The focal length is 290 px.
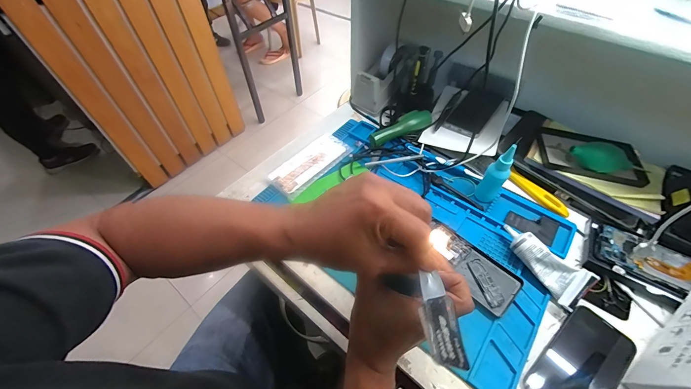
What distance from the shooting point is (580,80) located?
23.70 inches

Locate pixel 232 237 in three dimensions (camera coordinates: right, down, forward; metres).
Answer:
(-0.110, 0.042, 0.286)

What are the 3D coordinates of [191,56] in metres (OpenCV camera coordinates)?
(-0.698, -0.626, 1.328)

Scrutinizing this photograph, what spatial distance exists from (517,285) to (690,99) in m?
0.472

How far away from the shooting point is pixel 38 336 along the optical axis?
9.13 inches

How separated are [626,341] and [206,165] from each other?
1882 millimetres

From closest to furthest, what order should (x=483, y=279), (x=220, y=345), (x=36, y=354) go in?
(x=36, y=354) → (x=483, y=279) → (x=220, y=345)

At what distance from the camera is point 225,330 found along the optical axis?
57.8cm

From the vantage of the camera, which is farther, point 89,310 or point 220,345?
point 220,345

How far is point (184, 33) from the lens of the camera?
1172 mm

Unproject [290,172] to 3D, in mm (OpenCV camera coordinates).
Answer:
(-109, -45, 586)

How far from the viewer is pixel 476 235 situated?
493 mm

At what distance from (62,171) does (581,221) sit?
2.603 meters

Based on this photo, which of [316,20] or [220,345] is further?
[316,20]

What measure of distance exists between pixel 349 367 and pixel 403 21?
69.2cm

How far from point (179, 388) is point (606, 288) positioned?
58.0 cm

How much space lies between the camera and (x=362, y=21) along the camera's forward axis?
0.612 meters

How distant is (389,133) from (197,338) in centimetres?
56.3

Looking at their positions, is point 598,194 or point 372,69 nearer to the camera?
point 598,194

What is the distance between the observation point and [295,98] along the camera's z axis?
2057mm

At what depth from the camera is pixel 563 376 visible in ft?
1.205

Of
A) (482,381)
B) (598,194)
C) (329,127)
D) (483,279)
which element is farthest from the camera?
(329,127)

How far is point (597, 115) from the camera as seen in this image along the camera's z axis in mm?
608
